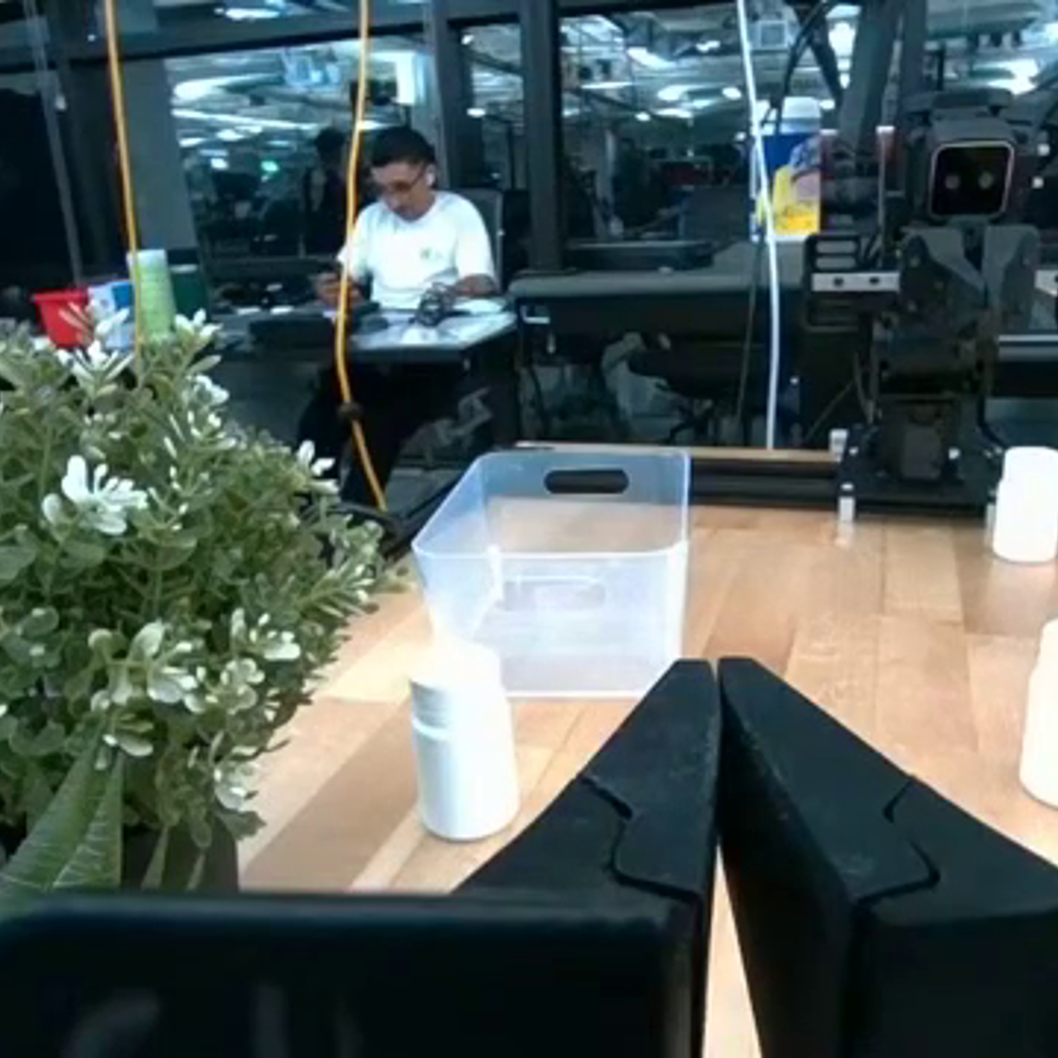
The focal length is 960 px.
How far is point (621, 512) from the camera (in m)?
0.682
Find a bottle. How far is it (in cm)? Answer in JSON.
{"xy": [1027, 515], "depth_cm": 62.1}
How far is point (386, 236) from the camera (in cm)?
234.5
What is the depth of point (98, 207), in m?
3.015
